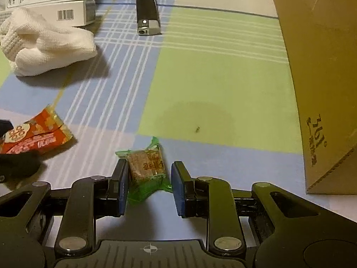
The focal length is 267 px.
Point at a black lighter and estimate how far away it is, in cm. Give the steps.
Location: (147, 13)
Endpoints: (136, 12), (158, 11)
Size in the image = sqrt((158 - 136)**2 + (12 - 11)**2) = 22 px
True size ~ 2.4 cm
Depth = focal length * true size / size in the image = 267 * 2.4 / 22 = 29.1 cm
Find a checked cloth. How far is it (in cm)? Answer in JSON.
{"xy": [222, 78], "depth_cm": 22.5}
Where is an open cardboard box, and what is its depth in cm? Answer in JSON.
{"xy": [345, 42], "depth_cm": 11.7}
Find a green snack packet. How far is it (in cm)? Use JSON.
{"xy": [147, 169], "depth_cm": 14.6}
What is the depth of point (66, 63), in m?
0.22
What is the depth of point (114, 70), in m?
0.24
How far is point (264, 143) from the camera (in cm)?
18.4
